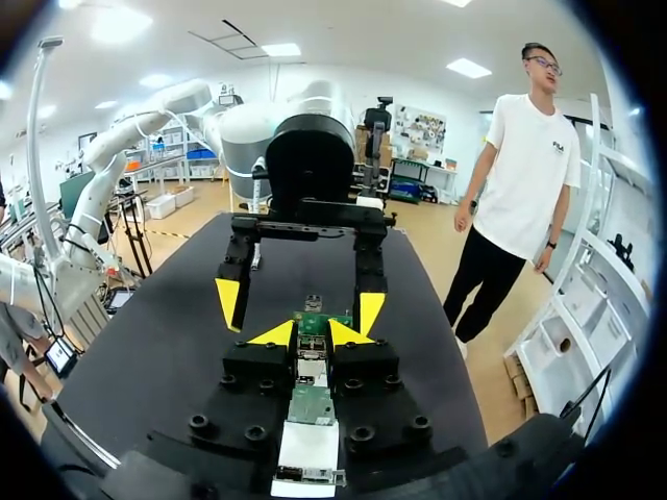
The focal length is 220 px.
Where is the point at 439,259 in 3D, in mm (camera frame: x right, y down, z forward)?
(1252, 181, 2051)

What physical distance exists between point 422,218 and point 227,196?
10.226 ft

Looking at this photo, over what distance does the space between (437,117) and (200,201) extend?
4.760 metres

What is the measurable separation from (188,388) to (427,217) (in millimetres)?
3509

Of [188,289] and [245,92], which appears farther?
[245,92]

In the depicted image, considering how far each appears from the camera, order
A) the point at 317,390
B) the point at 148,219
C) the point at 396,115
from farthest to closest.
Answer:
the point at 396,115, the point at 148,219, the point at 317,390

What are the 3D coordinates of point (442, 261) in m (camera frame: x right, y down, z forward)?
(1.271, 0.201, 2.014)

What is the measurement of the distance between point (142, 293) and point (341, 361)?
49.9 centimetres

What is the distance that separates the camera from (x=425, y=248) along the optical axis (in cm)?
224.8

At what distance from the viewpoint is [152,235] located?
82.70 inches

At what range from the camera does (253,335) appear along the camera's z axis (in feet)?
1.088

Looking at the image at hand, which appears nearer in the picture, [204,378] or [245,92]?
[204,378]

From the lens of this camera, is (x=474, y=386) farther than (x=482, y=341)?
No

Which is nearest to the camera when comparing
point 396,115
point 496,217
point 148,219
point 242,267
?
point 242,267

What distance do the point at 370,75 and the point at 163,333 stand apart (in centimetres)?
473.8

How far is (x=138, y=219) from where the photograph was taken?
2381 millimetres

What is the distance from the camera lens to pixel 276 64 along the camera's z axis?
3.328 metres

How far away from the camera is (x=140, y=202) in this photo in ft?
7.473

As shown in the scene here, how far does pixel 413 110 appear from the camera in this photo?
3536 millimetres

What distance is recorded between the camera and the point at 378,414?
0.167 ft

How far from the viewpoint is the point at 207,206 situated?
9.662ft

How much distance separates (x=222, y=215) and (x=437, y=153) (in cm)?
456.6

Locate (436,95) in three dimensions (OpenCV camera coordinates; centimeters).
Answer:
(240.1, -302.8, 328.9)
